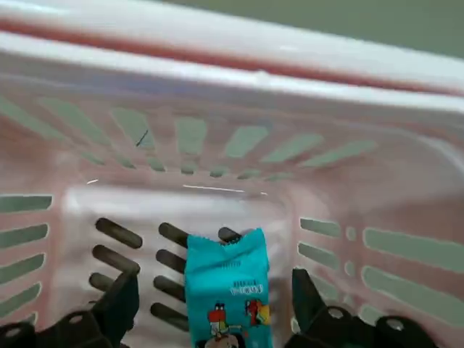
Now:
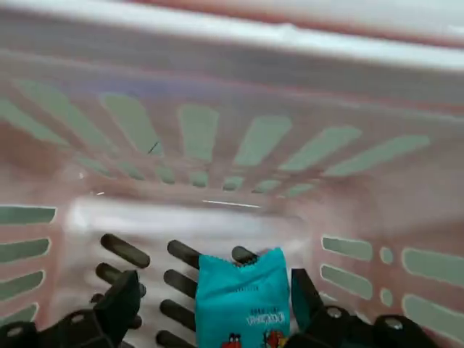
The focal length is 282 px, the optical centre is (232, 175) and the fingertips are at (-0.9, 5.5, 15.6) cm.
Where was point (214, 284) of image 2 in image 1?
[202, 261]
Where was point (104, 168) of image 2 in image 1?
[96, 159]
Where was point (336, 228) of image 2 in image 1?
[311, 210]
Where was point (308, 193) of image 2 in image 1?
[286, 180]
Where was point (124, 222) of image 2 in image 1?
[117, 207]
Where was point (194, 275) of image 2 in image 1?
[184, 254]
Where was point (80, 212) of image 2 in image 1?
[75, 198]
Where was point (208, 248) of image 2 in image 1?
[196, 228]
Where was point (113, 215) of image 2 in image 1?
[107, 200]
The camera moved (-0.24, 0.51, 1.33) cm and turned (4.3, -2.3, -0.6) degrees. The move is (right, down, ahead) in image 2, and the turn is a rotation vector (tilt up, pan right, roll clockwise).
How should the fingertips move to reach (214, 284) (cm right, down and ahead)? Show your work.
In image 1: (202, 261)
Lens distortion: small
Without the rotation = (202, 261) rotated by (-4.3, 2.3, 0.6) degrees = (212, 284)
Disparity in x = 212 - 214 = -2 px, too small to triangulate
Depth by eye ~ 15.5 cm
Right of the camera = (x - centre x) * depth / focal length = (214 - 232) * 15.5 / 282 = -1.0 cm
Down from the camera = (y - centre y) * depth / focal length = (284 - 175) * 15.5 / 282 = 6.0 cm
Offset = (right, down, depth) - fingertips = (-1.0, 6.0, 15.5) - (-0.9, 5.5, 15.6) = (-0.1, 0.5, -0.1) cm
Between the fingers? yes
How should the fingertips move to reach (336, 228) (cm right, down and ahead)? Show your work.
In image 1: (311, 210)
Lens distortion: small
Without the rotation = (311, 210) rotated by (-4.3, 2.3, 0.6) degrees = (324, 233)
Disparity in x = 324 - 336 = -12 px
Pixels from centre = 324 - 232 = 92 px
Depth = (focal length * move right - pixels from centre * move ahead) / disparity = (282 * (-0.24) - 92 * 1.33) / (-12) = (-67.68 - 122.36) / (-12) = -190.04 / (-12) = 15.8 cm
Right of the camera = (x - centre x) * depth / focal length = (336 - 232) * 15.8 / 282 = 5.8 cm
Down from the camera = (y - centre y) * depth / focal length = (228 - 175) * 15.8 / 282 = 3.0 cm
Offset = (right, down, depth) - fingertips = (5.8, 3.0, 15.8) - (-0.9, 5.5, 15.6) = (6.7, -2.5, 0.2) cm
Between the fingers? no
